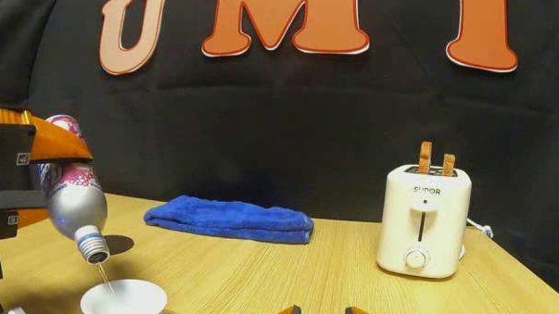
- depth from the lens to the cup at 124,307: 21.0 cm
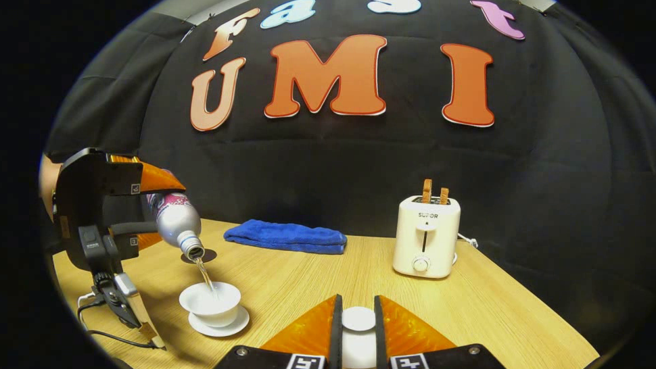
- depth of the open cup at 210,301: 20.2 cm
